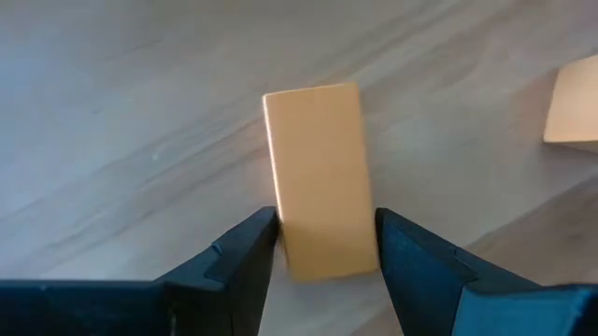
- Edge to edge, how wide is the orange block?
- 1 in.
- In this picture, how far from the camera is the orange block?
- 4 in.
